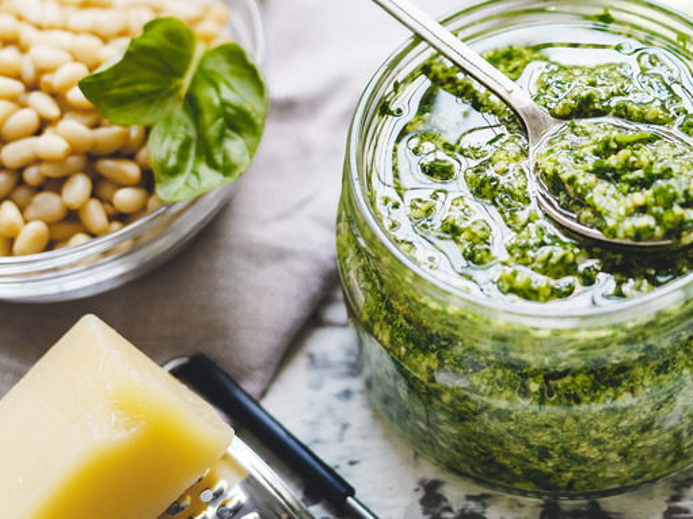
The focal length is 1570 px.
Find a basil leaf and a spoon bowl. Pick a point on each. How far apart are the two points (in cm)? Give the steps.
Basil leaf: at (210, 126), depth ~ 32.0 cm
Spoon bowl: at (574, 218), depth ~ 28.2 cm
Gap across the image ~ 7.3 cm
Depth gap = 32.0 - 28.2 = 3.8 cm
Straight-line distance = sqrt(gap across the image**2 + depth gap**2) = sqrt(7.3**2 + 3.8**2) = 8.2 cm
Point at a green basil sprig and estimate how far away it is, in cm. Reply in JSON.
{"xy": [185, 106], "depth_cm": 32.2}
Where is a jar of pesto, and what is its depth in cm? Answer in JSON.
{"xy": [545, 296], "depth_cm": 27.7}
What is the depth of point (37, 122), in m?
0.328
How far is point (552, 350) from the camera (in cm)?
27.4
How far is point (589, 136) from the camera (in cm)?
28.9
